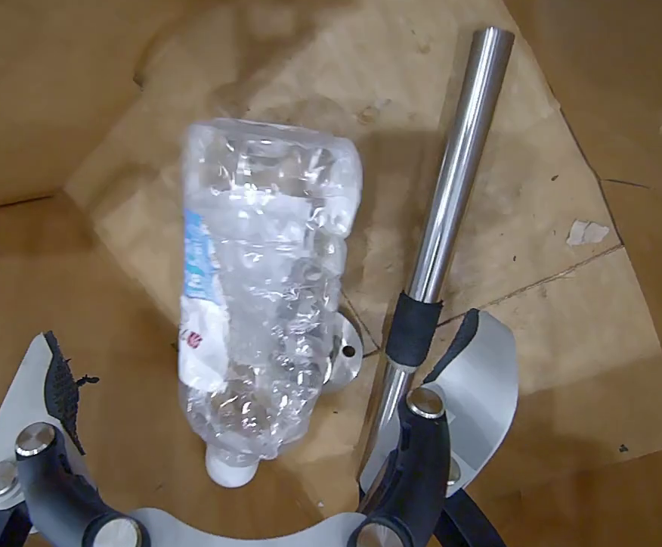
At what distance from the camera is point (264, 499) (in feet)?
0.687

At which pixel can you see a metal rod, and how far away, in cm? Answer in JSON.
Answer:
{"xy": [462, 169], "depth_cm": 15.3}

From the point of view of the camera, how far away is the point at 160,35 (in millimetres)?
142

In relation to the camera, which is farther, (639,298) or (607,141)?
(639,298)

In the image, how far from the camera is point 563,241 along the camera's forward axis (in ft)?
0.557

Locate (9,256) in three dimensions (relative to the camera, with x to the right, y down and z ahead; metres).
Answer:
(-0.150, -0.009, 0.144)

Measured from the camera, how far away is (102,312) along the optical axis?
0.174 m

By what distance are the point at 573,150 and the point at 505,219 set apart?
0.113 ft

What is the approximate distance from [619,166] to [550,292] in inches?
2.36

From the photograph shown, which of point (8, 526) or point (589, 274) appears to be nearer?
point (8, 526)

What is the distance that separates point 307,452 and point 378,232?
0.148 metres

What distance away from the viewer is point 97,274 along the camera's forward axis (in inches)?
7.18

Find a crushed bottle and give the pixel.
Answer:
[260, 265]

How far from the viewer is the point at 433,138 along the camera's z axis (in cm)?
16.1

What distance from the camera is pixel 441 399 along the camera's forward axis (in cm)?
8.7

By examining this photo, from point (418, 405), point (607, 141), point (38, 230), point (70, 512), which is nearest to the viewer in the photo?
point (70, 512)

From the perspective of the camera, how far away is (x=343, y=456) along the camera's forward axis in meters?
0.225

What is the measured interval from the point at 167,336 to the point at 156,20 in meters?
0.159

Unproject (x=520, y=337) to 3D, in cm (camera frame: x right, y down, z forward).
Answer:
(8.8, 3.1, 18.5)
